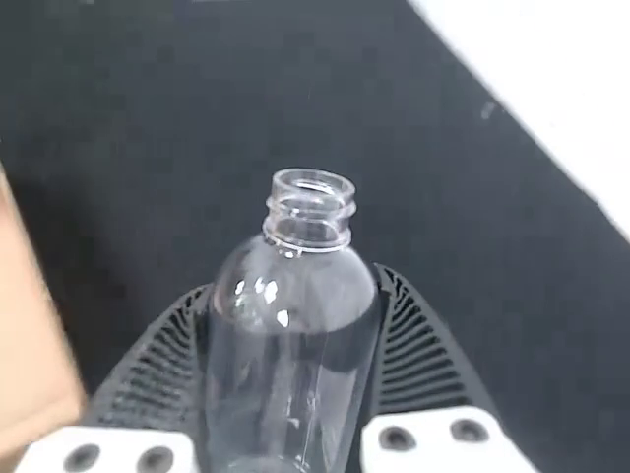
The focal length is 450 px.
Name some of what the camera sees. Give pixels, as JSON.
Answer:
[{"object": "uncapped clear bottle", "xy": [292, 345]}]

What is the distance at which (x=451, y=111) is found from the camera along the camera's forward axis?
35.2 centimetres

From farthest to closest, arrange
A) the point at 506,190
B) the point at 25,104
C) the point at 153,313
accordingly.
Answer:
1. the point at 506,190
2. the point at 25,104
3. the point at 153,313

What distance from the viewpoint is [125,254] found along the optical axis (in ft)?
0.739

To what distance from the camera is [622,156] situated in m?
0.344

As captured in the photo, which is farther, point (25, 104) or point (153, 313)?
point (25, 104)

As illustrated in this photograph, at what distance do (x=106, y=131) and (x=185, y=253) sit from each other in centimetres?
9.4

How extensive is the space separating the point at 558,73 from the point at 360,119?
17.9cm

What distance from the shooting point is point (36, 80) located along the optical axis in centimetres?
27.1

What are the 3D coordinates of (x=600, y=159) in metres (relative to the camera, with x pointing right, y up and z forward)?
(0.226, 0.056, 0.348)

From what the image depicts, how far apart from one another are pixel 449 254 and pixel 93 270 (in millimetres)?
200

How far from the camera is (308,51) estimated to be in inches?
13.77

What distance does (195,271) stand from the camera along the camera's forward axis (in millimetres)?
229

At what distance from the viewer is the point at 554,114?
0.372 meters

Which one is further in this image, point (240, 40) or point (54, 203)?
point (240, 40)

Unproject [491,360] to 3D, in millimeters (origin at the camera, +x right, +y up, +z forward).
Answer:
(98, -70, 242)

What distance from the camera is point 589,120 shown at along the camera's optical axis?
35.4cm
